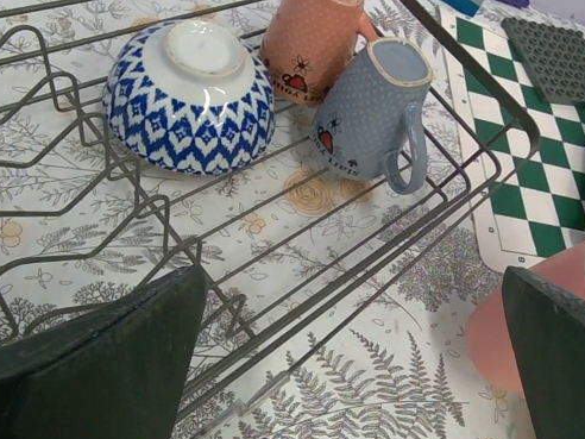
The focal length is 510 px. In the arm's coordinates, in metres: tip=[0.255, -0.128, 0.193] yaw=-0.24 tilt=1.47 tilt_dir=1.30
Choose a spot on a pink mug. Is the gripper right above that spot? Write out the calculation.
Pink mug: at (316, 30)
Spot straight below the gripper: (235, 413)
Offset right in the picture ≈ 0.006 m
Offset up in the picture ≈ 0.230 m
Picture right, in the arm's axes = (cos(yaw), sin(yaw)) = (cos(-0.24), sin(-0.24)) = (0.971, -0.238)
Picture up, in the arm's axes = (-sin(yaw), cos(yaw)) = (0.238, 0.971)
Move = offset right × picture right + offset up × picture up = 0.006 × (0.971, -0.238) + 0.230 × (0.238, 0.971) = (0.061, 0.222) m
Goal = tip + move = (0.255, -0.128) + (0.061, 0.222) = (0.316, 0.094) m
Length of the move = √(0.061² + 0.222²) = 0.230 m
Lined up (within 0.02 m)? 0.230 ≥ 0.02, so no
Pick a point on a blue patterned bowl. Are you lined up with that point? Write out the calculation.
Blue patterned bowl: at (188, 98)
Spot straight below the gripper: (235, 413)
Offset right in the picture ≈ -0.063 m
Offset up in the picture ≈ 0.161 m
Picture right, in the arm's axes = (cos(yaw), sin(yaw)) = (cos(-0.24), sin(-0.24)) = (0.971, -0.238)
Picture up, in the arm's axes = (-sin(yaw), cos(yaw)) = (0.238, 0.971)
Move = offset right × picture right + offset up × picture up = -0.063 × (0.971, -0.238) + 0.161 × (0.238, 0.971) = (-0.023, 0.171) m
Goal = tip + move = (0.255, -0.128) + (-0.023, 0.171) = (0.232, 0.043) m
Length of the move = √((-0.023)² + 0.171²) = 0.173 m
Lined up (within 0.02 m)? 0.173 ≥ 0.02, so no
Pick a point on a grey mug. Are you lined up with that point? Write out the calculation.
Grey mug: at (371, 107)
Spot straight below the gripper: (235, 413)
Offset right in the picture ≈ 0.046 m
Offset up in the picture ≈ 0.172 m
Picture right, in the arm's axes = (cos(yaw), sin(yaw)) = (cos(-0.24), sin(-0.24)) = (0.971, -0.238)
Picture up, in the arm's axes = (-sin(yaw), cos(yaw)) = (0.238, 0.971)
Move = offset right × picture right + offset up × picture up = 0.046 × (0.971, -0.238) + 0.172 × (0.238, 0.971) = (0.086, 0.156) m
Goal = tip + move = (0.255, -0.128) + (0.086, 0.156) = (0.341, 0.028) m
Length of the move = √(0.086² + 0.156²) = 0.178 m
Lined up (within 0.02 m)? 0.178 ≥ 0.02, so no
